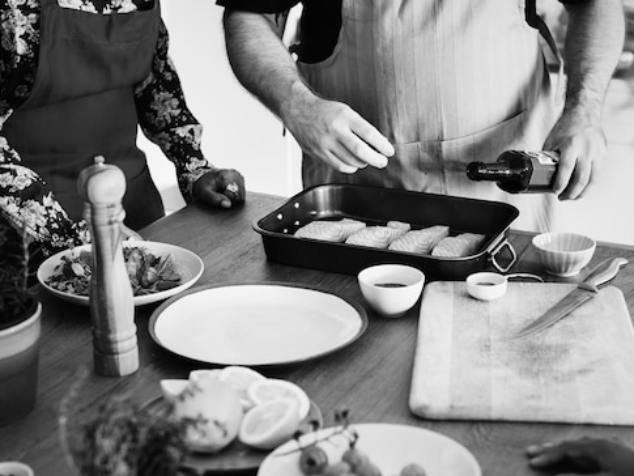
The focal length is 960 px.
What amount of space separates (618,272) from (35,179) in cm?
129

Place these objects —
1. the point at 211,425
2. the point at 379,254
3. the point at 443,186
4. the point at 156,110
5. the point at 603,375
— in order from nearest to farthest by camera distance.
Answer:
1. the point at 211,425
2. the point at 603,375
3. the point at 379,254
4. the point at 443,186
5. the point at 156,110

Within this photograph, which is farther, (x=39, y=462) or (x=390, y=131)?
(x=390, y=131)

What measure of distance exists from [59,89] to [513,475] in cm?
165

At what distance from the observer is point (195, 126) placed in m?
2.60

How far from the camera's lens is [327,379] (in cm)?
149

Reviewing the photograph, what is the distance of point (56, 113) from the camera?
2.48 meters

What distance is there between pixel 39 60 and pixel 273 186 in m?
2.40

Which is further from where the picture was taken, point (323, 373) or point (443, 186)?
point (443, 186)

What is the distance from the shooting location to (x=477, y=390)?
1.40 m

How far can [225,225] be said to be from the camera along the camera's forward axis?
7.05 feet

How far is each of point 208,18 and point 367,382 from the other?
3318mm

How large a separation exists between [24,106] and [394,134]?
931mm

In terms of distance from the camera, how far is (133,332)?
1.50 m

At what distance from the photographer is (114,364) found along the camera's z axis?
149cm

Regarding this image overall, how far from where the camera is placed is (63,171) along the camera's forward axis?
8.16 feet

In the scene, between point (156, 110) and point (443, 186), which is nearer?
point (443, 186)

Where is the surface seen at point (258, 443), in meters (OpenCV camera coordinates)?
(-0.08, 0.27, 1.25)

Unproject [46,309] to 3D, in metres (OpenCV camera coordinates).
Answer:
(-0.49, 0.13, 1.75)

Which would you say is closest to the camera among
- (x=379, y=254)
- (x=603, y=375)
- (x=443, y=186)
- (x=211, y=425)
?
(x=211, y=425)

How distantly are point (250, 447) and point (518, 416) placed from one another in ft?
1.25

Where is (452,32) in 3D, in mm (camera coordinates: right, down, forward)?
(305, -462, 2149)

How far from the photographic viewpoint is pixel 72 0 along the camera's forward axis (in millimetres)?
2423
